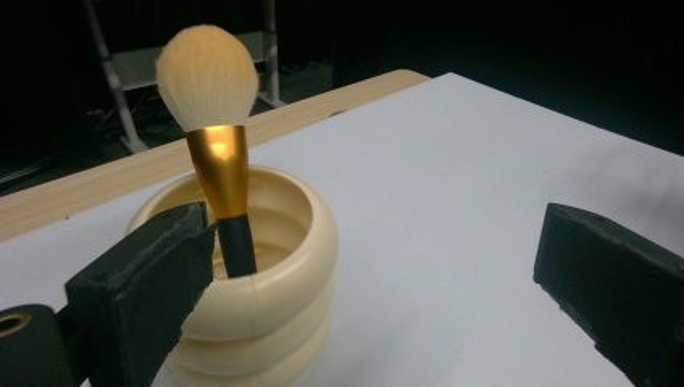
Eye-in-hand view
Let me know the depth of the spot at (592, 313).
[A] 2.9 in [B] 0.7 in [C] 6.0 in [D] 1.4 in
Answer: [A] 2.9 in
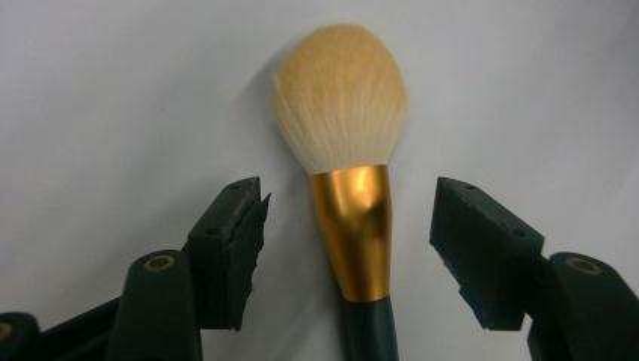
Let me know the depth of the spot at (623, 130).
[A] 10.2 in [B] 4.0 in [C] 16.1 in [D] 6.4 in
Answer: [D] 6.4 in
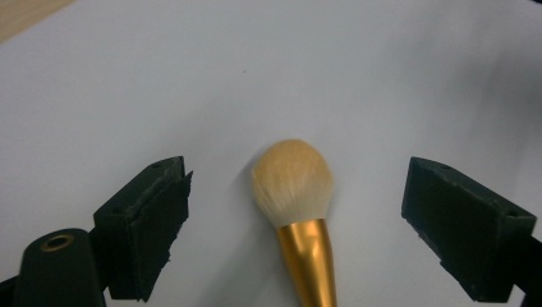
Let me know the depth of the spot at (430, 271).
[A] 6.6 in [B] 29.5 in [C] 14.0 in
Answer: [A] 6.6 in
